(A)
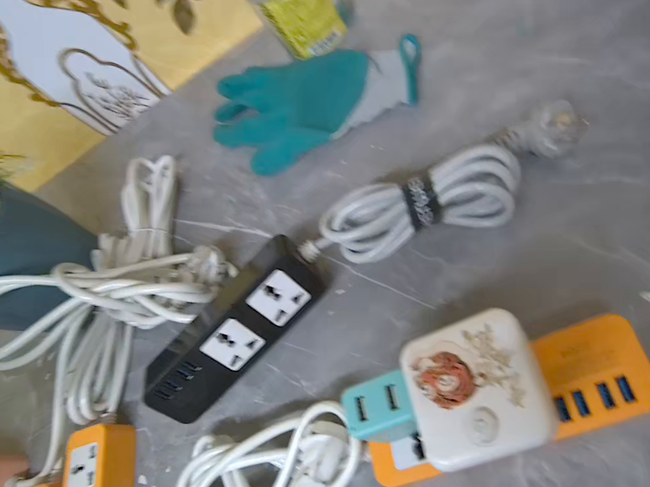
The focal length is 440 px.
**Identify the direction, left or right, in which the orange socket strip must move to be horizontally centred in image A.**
Left

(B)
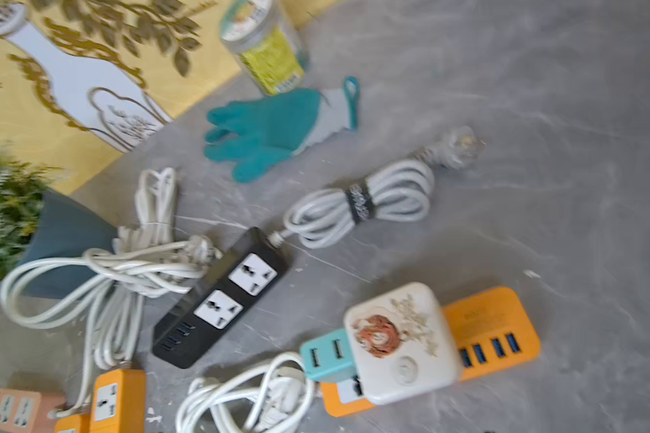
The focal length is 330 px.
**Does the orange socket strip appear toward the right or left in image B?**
Right

